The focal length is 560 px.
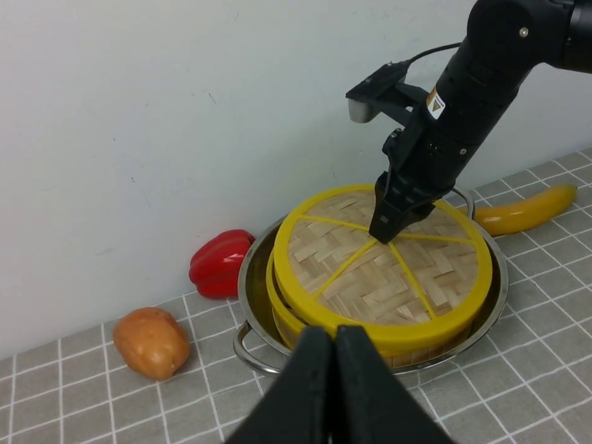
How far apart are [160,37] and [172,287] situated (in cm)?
29.8

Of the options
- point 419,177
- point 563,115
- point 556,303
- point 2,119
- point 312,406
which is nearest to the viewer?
point 312,406

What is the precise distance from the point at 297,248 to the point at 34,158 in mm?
258

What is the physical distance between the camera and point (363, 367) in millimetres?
94

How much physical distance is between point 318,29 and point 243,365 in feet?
1.148

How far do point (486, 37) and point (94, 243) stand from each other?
1.450 feet

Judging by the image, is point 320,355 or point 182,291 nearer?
point 320,355

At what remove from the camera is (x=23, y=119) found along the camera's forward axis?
0.505 metres

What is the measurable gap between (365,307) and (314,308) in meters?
0.047

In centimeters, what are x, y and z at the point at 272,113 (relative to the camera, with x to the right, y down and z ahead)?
(-2.5, -11.6, 59.8)

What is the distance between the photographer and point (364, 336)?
106 mm

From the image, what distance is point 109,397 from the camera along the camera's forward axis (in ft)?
1.854

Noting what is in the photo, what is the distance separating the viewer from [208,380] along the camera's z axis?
56.5cm

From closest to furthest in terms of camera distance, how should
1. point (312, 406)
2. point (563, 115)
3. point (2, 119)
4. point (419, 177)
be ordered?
1. point (312, 406)
2. point (419, 177)
3. point (2, 119)
4. point (563, 115)

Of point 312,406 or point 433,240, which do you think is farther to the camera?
point 433,240

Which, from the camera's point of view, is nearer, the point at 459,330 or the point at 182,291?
the point at 459,330

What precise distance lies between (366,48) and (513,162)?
0.332 m

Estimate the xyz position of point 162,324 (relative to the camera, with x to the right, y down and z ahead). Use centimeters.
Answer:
(-13.4, 10.3, 56.5)

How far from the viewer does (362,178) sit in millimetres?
701

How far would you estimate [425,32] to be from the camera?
615 mm

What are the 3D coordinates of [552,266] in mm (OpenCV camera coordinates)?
(302, 53, 646)

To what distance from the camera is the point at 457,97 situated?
383 mm

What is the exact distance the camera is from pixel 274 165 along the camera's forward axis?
637mm
